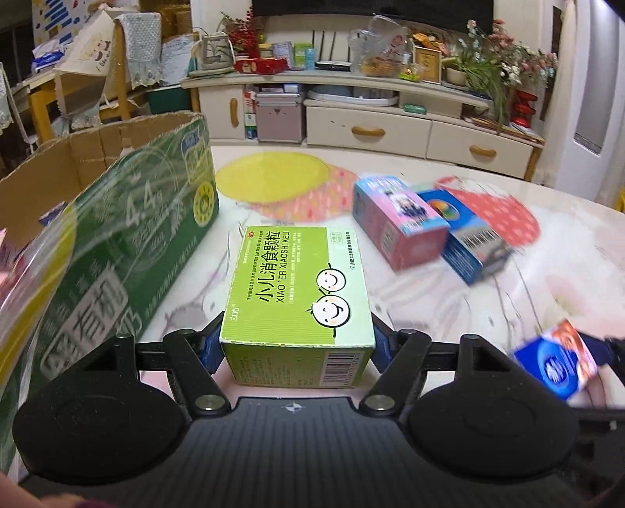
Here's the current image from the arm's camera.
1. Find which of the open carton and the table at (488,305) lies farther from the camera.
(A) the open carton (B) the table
(B) the table
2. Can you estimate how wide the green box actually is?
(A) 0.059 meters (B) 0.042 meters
(A) 0.059 meters
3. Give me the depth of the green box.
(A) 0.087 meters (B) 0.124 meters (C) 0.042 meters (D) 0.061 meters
(B) 0.124 meters
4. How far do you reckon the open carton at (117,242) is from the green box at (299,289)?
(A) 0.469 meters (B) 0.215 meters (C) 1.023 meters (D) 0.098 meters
(D) 0.098 meters
